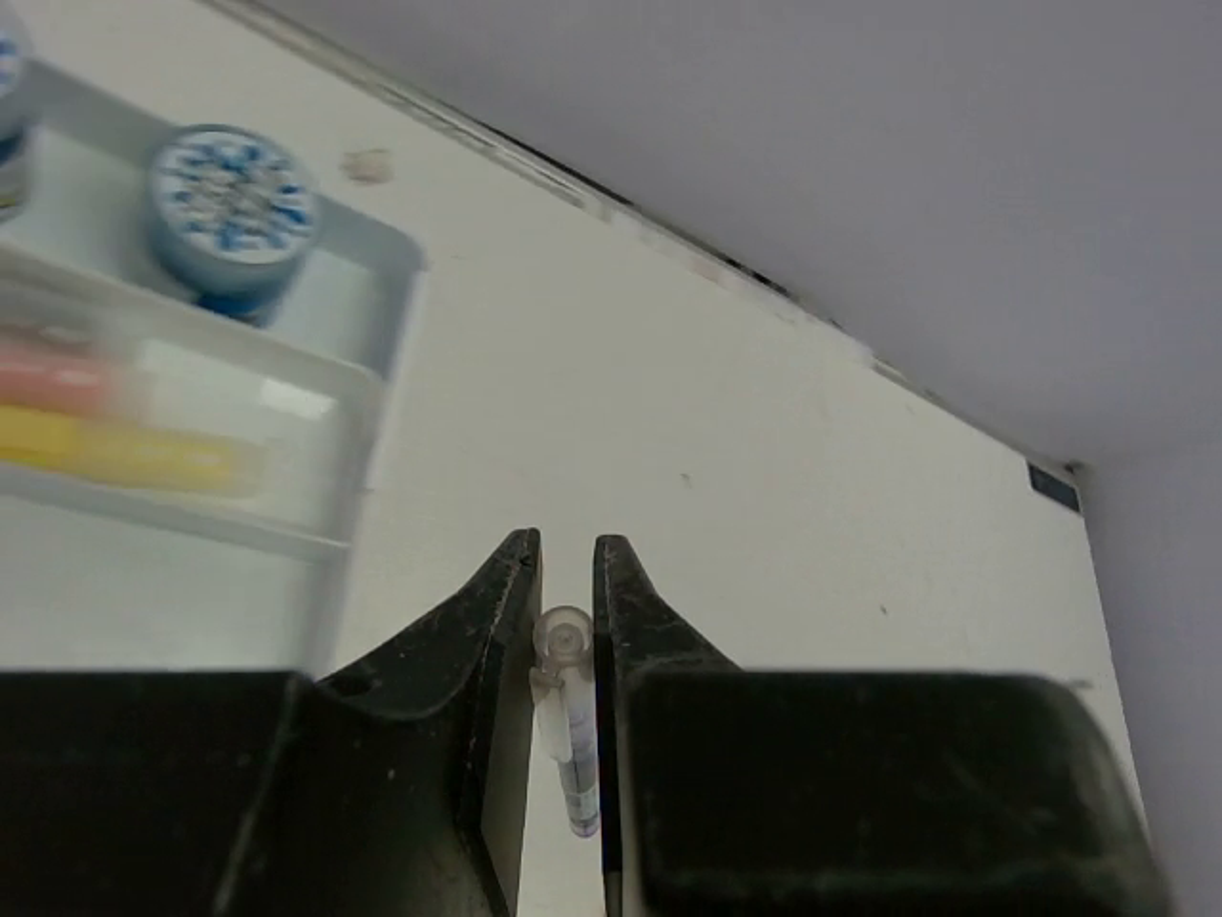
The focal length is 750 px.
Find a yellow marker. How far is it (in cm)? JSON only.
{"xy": [100, 449], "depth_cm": 28.5}
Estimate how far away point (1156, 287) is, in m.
0.60
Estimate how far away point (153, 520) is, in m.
0.30
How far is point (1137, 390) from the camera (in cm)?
73.8
